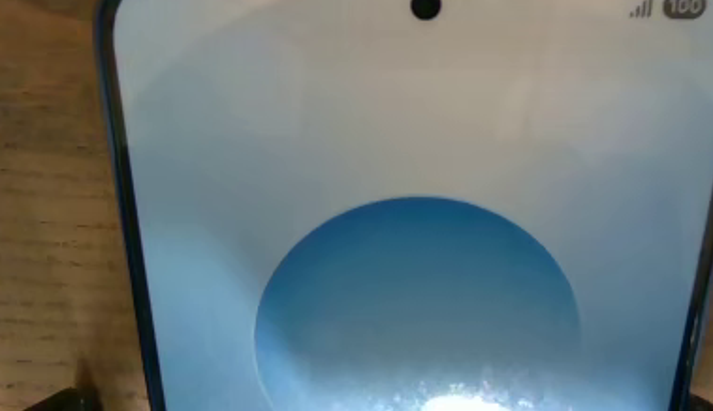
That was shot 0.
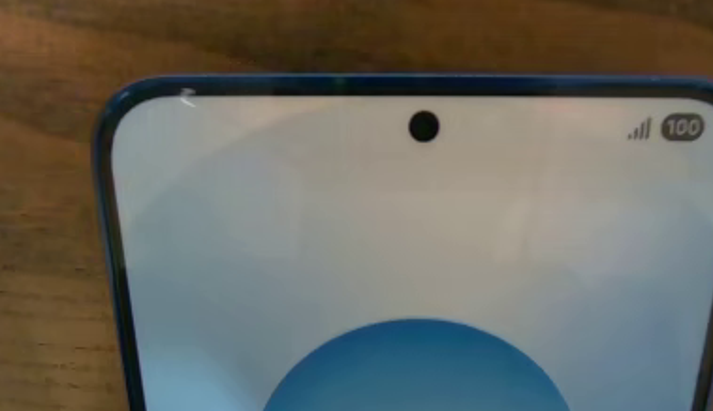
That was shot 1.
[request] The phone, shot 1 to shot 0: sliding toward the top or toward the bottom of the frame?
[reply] Toward the top
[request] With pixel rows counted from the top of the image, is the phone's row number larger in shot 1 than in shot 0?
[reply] Yes
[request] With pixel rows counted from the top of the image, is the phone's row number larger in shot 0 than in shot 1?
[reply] No
